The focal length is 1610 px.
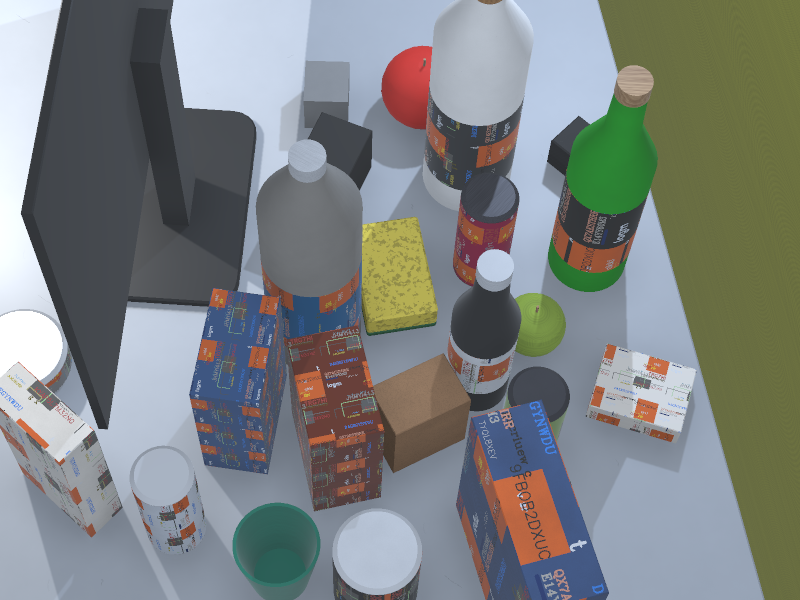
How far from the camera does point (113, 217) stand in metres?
1.309

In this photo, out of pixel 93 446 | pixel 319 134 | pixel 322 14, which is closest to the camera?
pixel 93 446

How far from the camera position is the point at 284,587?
52.66 inches

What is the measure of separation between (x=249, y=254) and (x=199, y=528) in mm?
295

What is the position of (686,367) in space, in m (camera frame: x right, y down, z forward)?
(0.266, 0.063, 1.495)

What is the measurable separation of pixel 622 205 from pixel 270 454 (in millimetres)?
387

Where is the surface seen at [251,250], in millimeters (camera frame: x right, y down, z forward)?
(-145, -48, 1569)

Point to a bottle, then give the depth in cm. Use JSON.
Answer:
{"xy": [485, 331], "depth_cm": 136.3}

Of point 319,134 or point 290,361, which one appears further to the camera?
point 319,134

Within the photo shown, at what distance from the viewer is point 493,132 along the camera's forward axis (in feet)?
4.830

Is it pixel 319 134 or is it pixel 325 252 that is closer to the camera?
pixel 325 252

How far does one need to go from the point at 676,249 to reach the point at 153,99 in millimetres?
1056

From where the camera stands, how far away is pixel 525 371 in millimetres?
1372

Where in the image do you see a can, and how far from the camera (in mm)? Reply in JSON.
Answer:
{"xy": [168, 499], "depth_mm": 1311}

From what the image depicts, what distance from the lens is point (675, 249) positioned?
224.8cm

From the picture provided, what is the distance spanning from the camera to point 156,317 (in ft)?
5.031

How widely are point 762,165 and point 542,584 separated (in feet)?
2.594

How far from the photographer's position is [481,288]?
4.333 feet

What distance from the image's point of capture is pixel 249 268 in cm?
156.0
